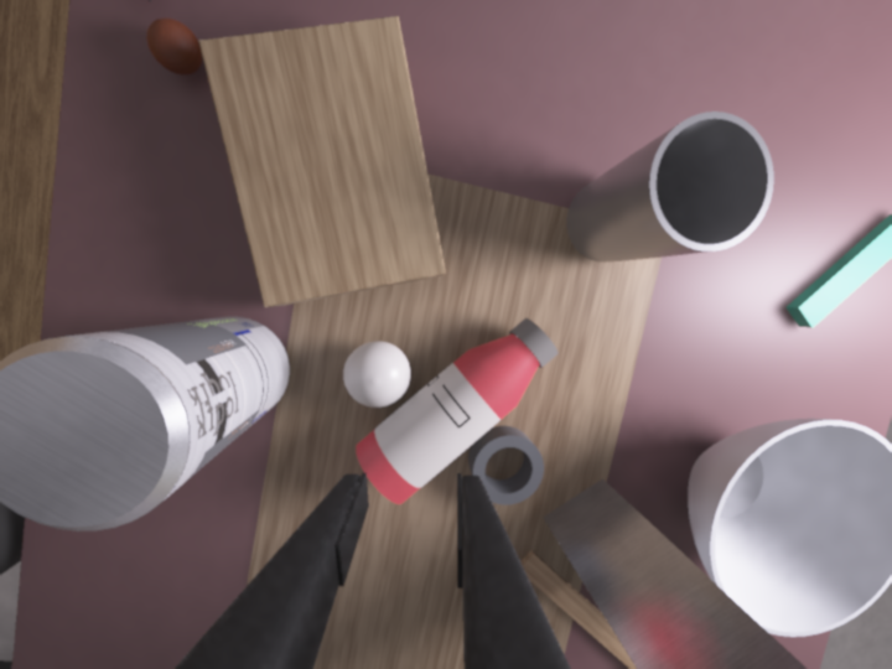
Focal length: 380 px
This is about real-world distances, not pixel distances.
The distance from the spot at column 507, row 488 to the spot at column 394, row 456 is 9 centimetres.
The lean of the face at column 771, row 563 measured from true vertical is 34°.
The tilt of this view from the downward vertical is 9°.
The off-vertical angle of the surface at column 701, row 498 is 24°.
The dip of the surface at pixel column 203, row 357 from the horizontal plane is 90°.
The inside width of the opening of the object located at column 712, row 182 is 5 centimetres.
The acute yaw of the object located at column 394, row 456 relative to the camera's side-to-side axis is 40°.
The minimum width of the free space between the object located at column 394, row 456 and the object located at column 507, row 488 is 1 centimetre.
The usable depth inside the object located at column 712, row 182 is 9 centimetres.
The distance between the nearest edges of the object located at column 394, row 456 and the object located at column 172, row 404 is 6 centimetres.
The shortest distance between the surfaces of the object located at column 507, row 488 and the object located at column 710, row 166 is 13 centimetres.
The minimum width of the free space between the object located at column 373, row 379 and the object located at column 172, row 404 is 4 centimetres.
